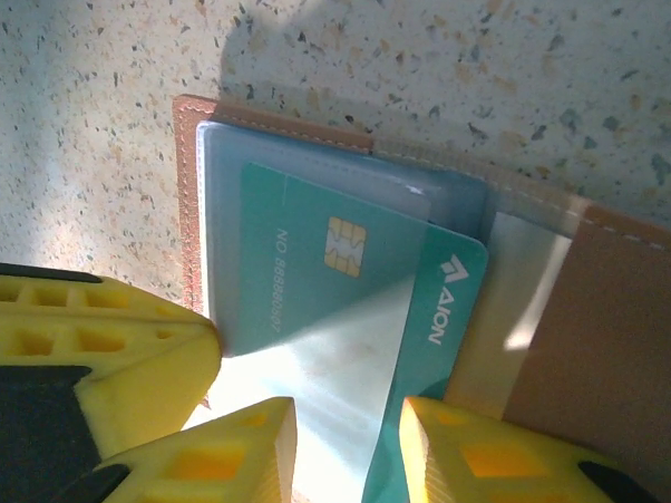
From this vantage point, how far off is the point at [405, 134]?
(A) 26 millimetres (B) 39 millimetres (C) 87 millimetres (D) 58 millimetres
C

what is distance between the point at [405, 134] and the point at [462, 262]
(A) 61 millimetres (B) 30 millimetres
B

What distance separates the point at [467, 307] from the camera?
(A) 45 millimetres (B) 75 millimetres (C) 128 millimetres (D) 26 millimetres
B

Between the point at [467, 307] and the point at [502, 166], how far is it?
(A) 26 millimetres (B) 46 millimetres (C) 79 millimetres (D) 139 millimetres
A

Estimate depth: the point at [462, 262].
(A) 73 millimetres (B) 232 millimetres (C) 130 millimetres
A

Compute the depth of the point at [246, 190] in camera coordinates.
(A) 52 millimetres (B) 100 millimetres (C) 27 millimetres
B

